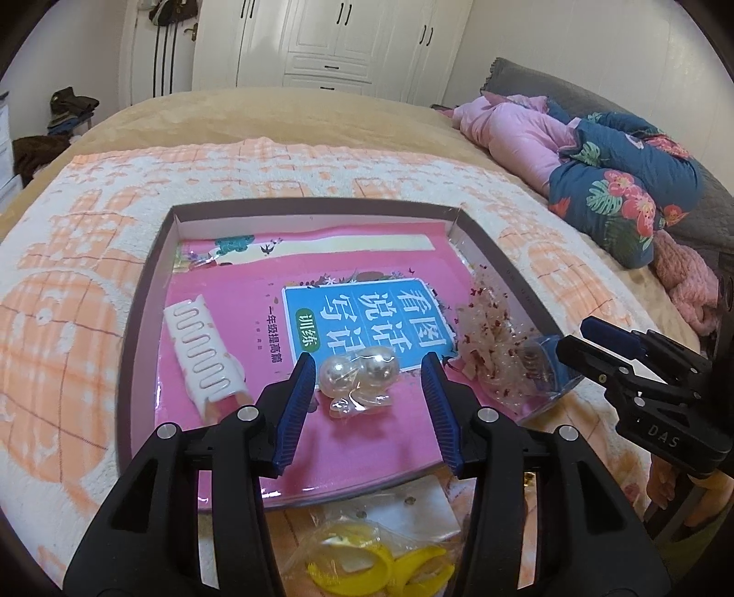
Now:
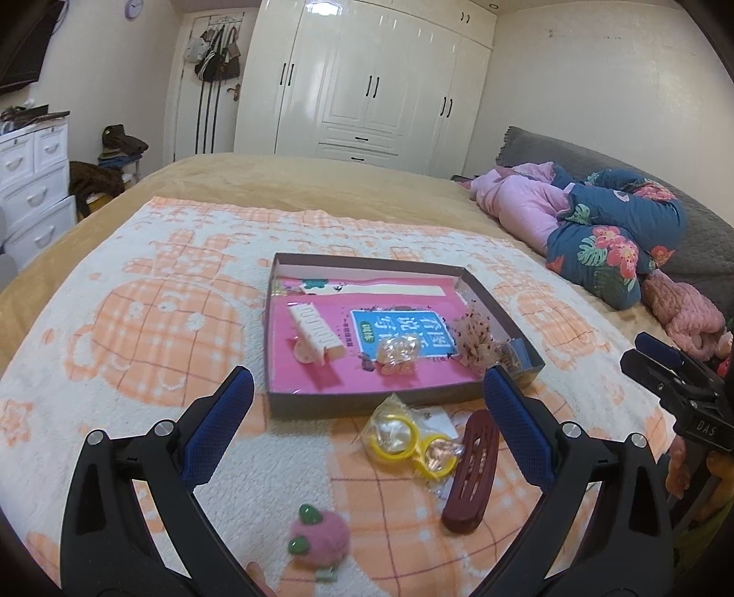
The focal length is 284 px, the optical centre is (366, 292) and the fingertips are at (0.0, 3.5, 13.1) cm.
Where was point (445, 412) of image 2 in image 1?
[438, 481]
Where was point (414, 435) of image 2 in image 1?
[384, 566]
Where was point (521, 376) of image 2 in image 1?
[561, 399]
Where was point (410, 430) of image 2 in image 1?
[376, 560]
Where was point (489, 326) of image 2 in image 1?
[507, 310]
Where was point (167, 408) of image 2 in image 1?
[48, 484]
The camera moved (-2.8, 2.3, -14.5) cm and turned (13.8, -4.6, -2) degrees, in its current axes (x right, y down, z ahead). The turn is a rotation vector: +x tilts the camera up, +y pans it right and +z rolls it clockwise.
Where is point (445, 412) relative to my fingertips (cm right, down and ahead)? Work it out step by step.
Match in image 1: (438, 481)
Lens distortion: too large to triangulate
Depth by eye ~ 23.6 cm
Right of the camera ~ 7.2 cm
Down from the camera ~ 11.0 cm
Offset = (right, down, depth) - fingertips = (7.2, 11.0, 23.6) - (0.0, 3.5, 13.1) = (7.2, 7.5, 10.5) cm
If I closed now, would that point be between the fingertips? no
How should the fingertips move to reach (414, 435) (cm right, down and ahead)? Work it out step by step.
Match in image 1: (384, 566)
Lens distortion: too large to triangulate
Depth by eye ~ 19.1 cm
Right of the camera ~ 3.6 cm
Down from the camera ~ 10.7 cm
Offset = (right, down, depth) - fingertips = (3.6, 10.7, 19.1) - (0.0, 3.5, 13.1) = (3.6, 7.2, 6.0) cm
If I closed now, would that point be between the fingertips? no
